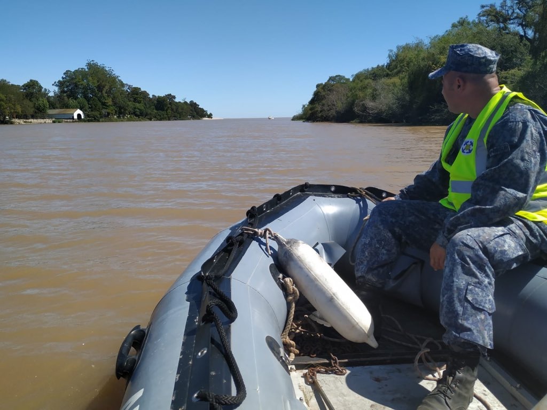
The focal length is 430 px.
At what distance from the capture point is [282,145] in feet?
48.8

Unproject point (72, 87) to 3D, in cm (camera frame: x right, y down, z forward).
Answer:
(-3298, -1923, 7044)

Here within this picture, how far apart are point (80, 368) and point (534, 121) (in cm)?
264

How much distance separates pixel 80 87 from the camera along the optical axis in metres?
70.4

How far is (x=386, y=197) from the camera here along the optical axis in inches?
117

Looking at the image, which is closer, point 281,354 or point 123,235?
point 281,354

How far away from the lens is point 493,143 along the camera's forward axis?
172 centimetres

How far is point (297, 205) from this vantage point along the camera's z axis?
283 cm

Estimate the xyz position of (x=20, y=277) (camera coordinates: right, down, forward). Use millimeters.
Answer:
(-2163, 622, 3666)

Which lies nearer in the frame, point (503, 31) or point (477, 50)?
point (477, 50)

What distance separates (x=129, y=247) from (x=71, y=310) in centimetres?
125

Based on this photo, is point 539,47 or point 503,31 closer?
point 539,47

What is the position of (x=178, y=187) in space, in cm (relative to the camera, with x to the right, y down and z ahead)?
(-160, -29, 723)

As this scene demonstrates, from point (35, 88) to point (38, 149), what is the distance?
56054mm

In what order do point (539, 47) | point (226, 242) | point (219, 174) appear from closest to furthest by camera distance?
point (226, 242), point (219, 174), point (539, 47)

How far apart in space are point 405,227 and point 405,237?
0.06m

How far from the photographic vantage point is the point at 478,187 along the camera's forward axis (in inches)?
66.9

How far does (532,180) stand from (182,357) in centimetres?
141

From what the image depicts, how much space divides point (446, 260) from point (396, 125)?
94.1 ft

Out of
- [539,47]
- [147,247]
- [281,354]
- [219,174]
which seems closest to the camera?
[281,354]

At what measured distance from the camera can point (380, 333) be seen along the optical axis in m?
2.01

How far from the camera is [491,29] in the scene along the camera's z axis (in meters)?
24.5

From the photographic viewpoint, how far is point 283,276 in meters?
2.07
